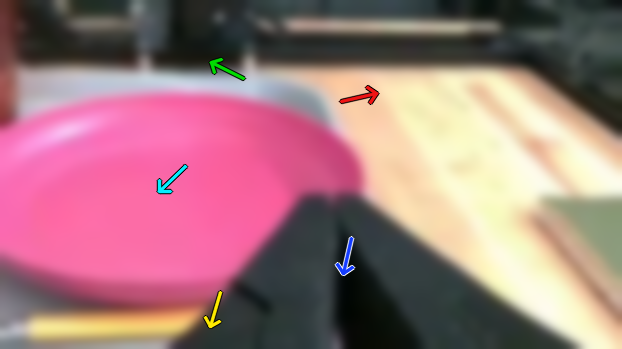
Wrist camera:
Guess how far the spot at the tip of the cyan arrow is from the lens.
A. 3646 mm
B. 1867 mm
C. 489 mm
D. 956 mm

C.

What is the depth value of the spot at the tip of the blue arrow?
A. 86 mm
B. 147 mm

A.

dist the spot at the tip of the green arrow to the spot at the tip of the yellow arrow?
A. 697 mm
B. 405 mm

A.

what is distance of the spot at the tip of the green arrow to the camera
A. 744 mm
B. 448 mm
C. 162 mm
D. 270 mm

A.

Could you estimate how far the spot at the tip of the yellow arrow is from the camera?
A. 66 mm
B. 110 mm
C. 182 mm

A.

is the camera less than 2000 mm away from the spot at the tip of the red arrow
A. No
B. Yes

B.

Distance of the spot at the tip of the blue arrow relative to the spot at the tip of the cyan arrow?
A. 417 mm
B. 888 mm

A.

